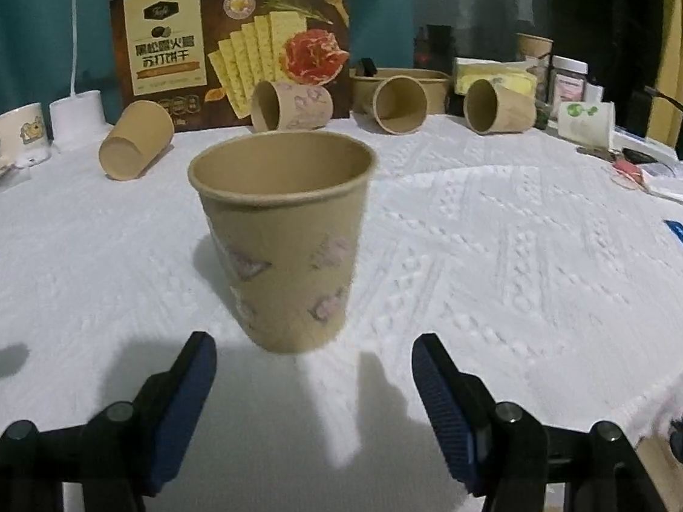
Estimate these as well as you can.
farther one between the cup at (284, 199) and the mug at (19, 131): mug
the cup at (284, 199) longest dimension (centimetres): 10
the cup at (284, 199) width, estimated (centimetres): 6
